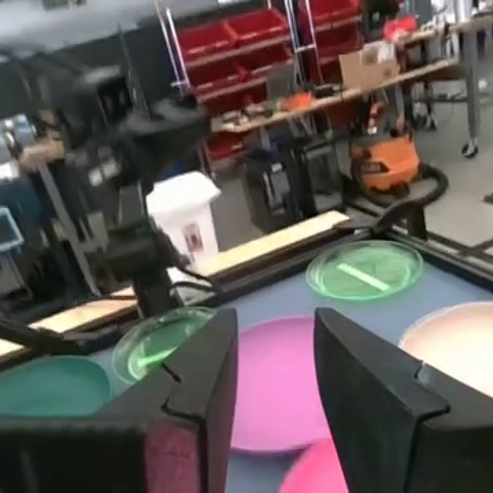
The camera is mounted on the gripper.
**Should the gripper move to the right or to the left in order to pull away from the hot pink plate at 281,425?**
left

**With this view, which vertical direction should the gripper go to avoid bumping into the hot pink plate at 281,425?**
up

